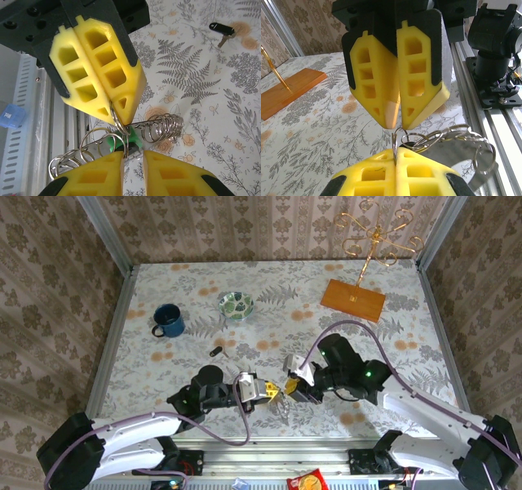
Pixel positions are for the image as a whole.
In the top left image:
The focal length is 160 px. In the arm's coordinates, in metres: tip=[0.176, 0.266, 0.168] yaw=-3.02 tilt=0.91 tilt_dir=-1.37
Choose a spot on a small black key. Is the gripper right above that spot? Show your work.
Small black key: at (221, 28)
Spot straight below the gripper: (144, 170)
Gap right in the image ~ 0.169 m
Gap up in the image ~ 0.253 m
Image right, in the arm's axes = (cos(yaw), sin(yaw)) = (cos(-3.02), sin(-3.02)) = (-0.993, -0.121)
Image up, in the arm's axes = (-sin(yaw), cos(yaw)) = (0.121, -0.993)
Move = gap right * image right + gap up * image up = 0.169 * (-0.993, -0.121) + 0.253 * (0.121, -0.993) = (-0.137, -0.272) m
Target = tip + move = (0.176, 0.266) + (-0.137, -0.272) = (0.039, -0.006) m
Distance to move = sqrt((-0.137)**2 + (-0.272)**2) = 0.305 m
Lined up (within 0.02 m)? 0.305 >= 0.02, so no
